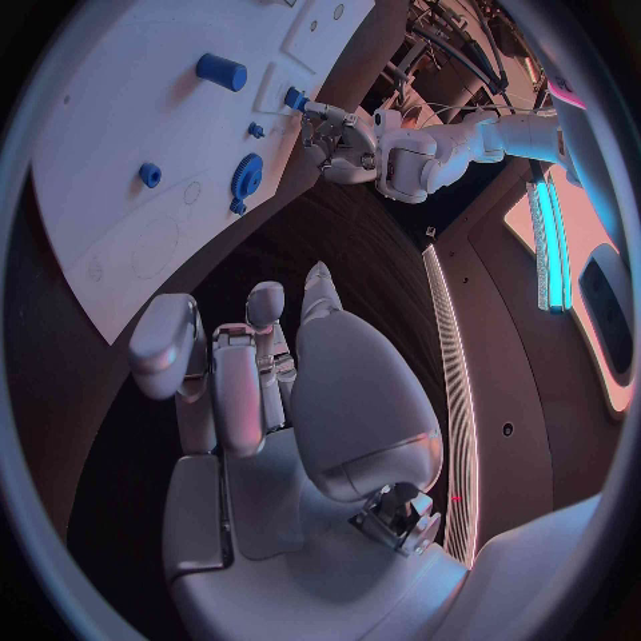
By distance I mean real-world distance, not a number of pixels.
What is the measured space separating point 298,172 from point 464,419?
1.644 m

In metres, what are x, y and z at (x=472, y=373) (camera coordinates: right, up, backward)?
(1.323, -0.359, -1.157)

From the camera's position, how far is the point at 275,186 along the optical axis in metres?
0.353

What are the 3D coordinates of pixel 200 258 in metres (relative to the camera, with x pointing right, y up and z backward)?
(-0.194, 0.084, -0.262)

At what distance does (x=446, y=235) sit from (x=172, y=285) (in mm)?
3192

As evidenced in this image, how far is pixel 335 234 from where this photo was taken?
1.347 m

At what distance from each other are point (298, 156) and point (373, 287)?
1.103 metres

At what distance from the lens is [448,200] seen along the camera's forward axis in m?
2.098

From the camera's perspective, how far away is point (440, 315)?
5.860ft

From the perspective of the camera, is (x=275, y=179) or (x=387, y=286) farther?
(x=387, y=286)

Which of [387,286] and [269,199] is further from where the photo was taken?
[387,286]

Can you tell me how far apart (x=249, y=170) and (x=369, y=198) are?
8.219 ft

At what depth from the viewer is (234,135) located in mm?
151

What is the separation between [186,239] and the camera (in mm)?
185

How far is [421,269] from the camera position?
221.6 cm

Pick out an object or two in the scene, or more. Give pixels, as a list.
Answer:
- board (120, 134)

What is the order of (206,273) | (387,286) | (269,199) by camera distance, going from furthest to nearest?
1. (387,286)
2. (269,199)
3. (206,273)

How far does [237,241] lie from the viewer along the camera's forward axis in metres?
0.367
